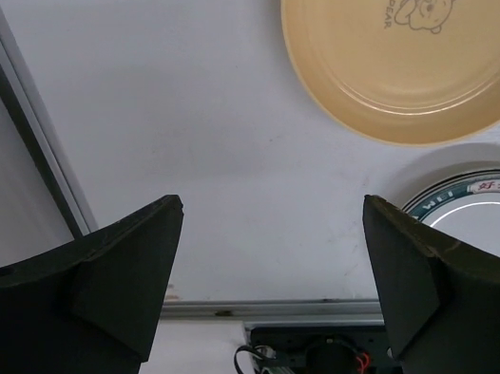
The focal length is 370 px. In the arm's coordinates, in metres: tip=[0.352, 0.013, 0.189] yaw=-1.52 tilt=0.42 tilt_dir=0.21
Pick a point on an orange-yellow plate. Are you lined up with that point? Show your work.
Orange-yellow plate: pixel (433, 43)
Where the gripper would land: (291, 83)
Error right in the picture: about 0.107 m
Error up in the picture: about 0.035 m
Picture right, in the arm's axes = (cos(yaw), sin(yaw)) = (cos(-1.52), sin(-1.52)) = (0.051, -0.999)
Picture up, in the arm's axes = (-sin(yaw), cos(yaw)) = (0.999, 0.051)
Move = error right * picture right + error up * picture up = 0.107 * (0.051, -0.999) + 0.035 * (0.999, 0.051) = (0.040, -0.105) m
Goal = tip + move = (0.352, 0.013) + (0.040, -0.105) = (0.392, -0.092) m
Length of the move = sqrt(0.040^2 + (-0.105)^2) = 0.112 m
Lined up (within 0.02 m)? 0.112 >= 0.02, so no
